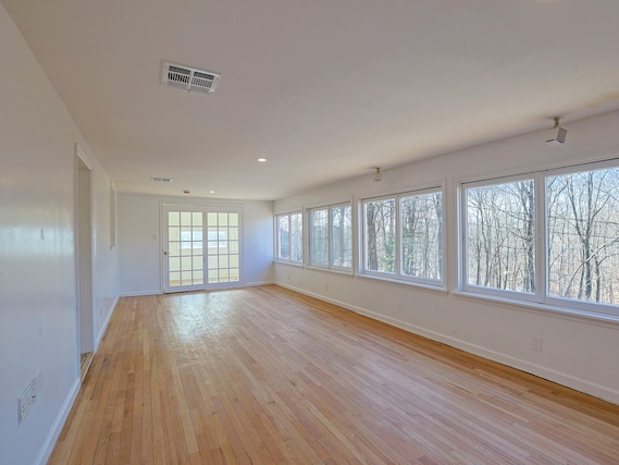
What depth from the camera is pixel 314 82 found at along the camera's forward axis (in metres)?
2.13

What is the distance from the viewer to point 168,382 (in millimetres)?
3091

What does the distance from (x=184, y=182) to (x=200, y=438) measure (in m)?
4.61

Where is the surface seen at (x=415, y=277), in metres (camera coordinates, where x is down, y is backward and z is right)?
(0.63, -4.53, 1.49)

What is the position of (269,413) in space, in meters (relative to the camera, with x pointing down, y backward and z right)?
(1.38, -2.52, -0.30)

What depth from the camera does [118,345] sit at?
4.16 m

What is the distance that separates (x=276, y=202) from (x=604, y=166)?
6998 mm

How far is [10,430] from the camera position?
1541 mm

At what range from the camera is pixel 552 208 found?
119 inches

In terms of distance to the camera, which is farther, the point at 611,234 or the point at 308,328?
the point at 308,328

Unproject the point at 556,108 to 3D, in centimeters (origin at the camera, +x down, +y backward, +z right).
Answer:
(-98, -248, 194)

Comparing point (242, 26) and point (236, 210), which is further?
point (236, 210)

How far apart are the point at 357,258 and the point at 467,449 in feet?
12.1

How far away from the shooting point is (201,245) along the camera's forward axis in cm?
810

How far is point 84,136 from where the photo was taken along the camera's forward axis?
3.25 metres

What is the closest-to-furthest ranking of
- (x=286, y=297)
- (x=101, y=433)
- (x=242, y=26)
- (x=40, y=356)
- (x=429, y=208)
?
(x=242, y=26), (x=40, y=356), (x=101, y=433), (x=429, y=208), (x=286, y=297)

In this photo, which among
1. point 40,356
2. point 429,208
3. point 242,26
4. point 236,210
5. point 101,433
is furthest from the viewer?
point 236,210

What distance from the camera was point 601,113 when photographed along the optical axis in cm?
259

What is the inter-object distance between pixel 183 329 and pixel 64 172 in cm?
294

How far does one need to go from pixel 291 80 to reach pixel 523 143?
2.49 m

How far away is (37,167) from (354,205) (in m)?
4.37

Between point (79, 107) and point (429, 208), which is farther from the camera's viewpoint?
point (429, 208)

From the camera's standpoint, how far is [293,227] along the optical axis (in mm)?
8134
